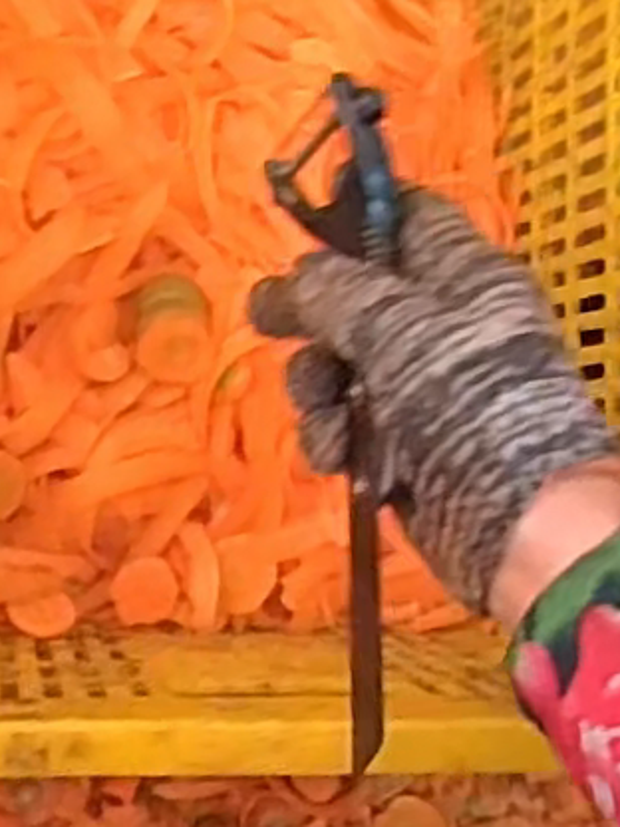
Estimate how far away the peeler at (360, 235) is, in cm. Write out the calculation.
Edges: (333, 77), (355, 777)
Actual span ≈ 20.1 cm
Span in pixels = sqrt((355 - 333)^2 + (777 - 77)^2) = 700 px
Focal length ≈ 1250 px
Depth = focal length * actual span / span in pixels = 1250 * 20.1 / 700 = 35.9 cm
